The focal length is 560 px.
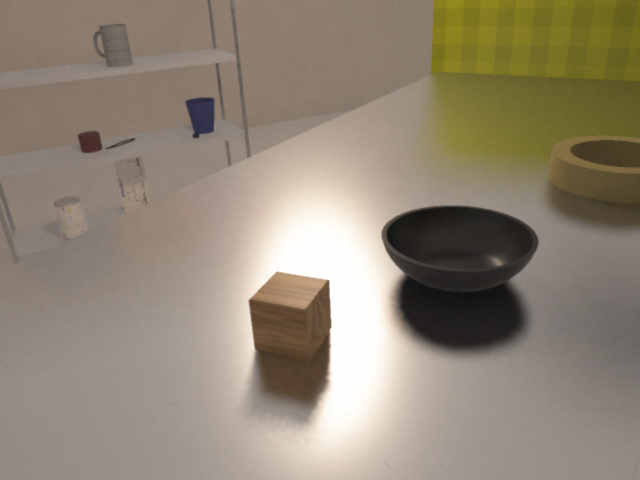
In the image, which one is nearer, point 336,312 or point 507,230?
point 336,312

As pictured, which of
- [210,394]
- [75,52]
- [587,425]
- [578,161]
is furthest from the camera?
[75,52]

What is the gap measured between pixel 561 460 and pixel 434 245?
177 mm

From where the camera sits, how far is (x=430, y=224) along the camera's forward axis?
0.377 metres

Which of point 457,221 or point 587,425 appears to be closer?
point 587,425

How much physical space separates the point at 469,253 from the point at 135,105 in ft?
10.801

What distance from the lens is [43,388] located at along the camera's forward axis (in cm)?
27.2

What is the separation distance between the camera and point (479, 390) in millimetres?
255

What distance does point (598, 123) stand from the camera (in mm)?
641

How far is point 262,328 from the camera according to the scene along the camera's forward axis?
0.281 metres

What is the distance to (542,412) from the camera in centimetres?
24.1

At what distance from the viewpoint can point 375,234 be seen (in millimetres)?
408

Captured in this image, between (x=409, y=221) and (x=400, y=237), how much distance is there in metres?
0.015

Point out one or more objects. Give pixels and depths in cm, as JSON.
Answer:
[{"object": "block", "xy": [291, 315], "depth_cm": 27.0}]

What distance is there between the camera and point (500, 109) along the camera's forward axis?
723mm

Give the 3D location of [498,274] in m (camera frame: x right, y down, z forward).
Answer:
(0.096, 0.019, 0.302)

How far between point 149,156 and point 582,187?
10.039 ft

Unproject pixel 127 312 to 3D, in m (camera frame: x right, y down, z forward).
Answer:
(-0.113, 0.043, 0.329)
